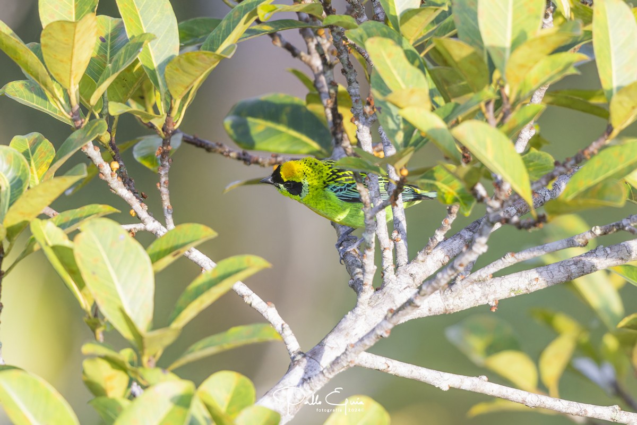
Find the distance between the tree branch at 233,152 and the camera. Give it in centimeters. A rough figure will do.
Answer: 52 cm
